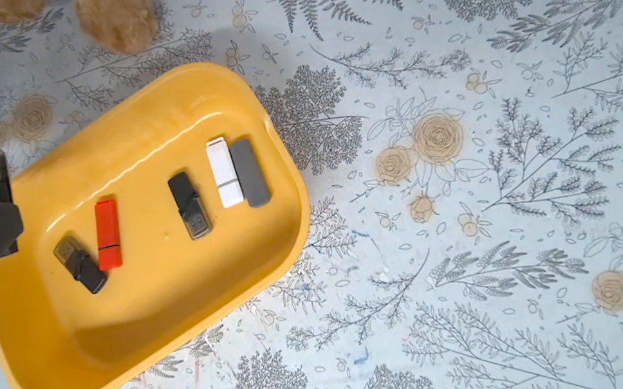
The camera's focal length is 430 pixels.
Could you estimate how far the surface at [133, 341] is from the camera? 0.354 m
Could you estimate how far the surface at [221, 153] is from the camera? 0.359 m
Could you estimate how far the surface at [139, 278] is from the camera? 0.360 m
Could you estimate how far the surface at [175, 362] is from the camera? 0.351 m
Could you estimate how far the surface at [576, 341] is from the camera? 0.326 m
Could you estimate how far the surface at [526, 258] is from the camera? 0.337 m
